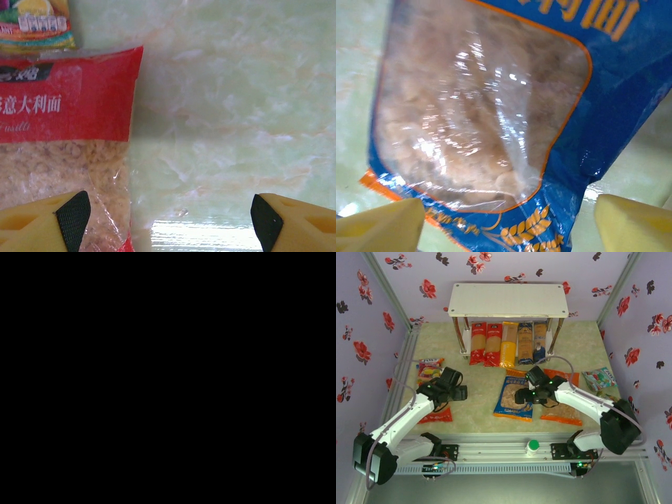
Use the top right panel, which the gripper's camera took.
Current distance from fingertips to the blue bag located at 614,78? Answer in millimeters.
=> 69 millimeters
